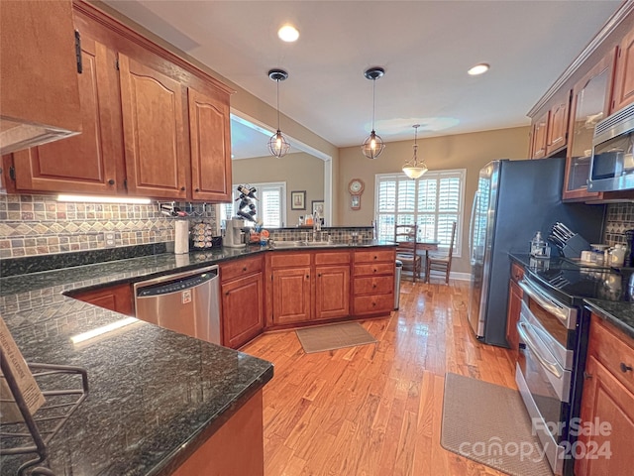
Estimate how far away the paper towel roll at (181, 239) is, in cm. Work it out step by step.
Opposite edges: (182, 219), (181, 254)
Actual size ≈ 30.1 cm
Size in the image = √((182 - 181)² + (254 - 219)²) = 35 px
Focal length ≈ 270 px
Distance from the camera = focal length × actual size / size in the image = 270 × 30.1 / 35 = 232.2 cm
